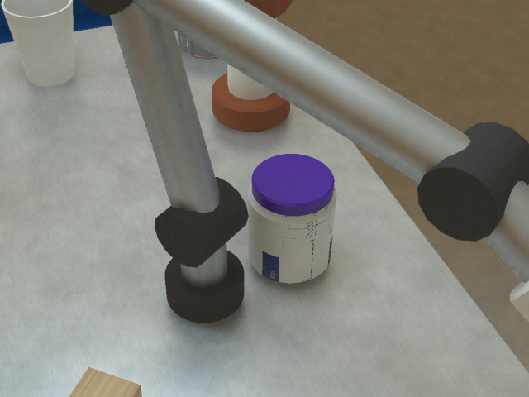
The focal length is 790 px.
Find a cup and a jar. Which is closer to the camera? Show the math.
Cup: pixel (43, 38), depth ~ 97.1 cm
Jar: pixel (291, 217), depth ~ 71.2 cm
Depths: 71.2 < 97.1
Closer: jar
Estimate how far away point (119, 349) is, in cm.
70.7
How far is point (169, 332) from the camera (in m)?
0.723
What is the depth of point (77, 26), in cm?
223.6
